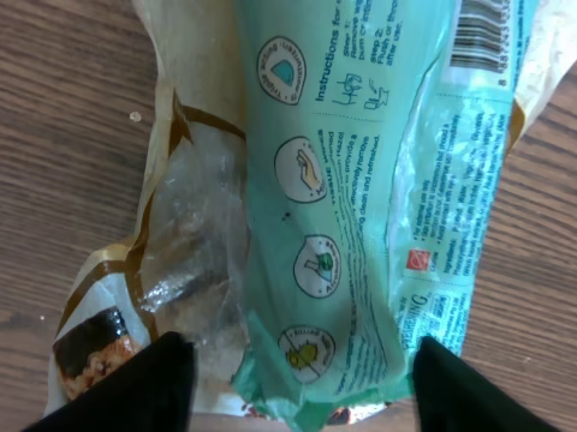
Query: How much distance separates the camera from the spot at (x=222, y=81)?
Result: The depth is 3.7 inches.
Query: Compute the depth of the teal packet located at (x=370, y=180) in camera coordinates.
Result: It's 3.6 inches away.
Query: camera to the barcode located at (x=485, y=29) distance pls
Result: Roughly 3.3 inches from the viewpoint.
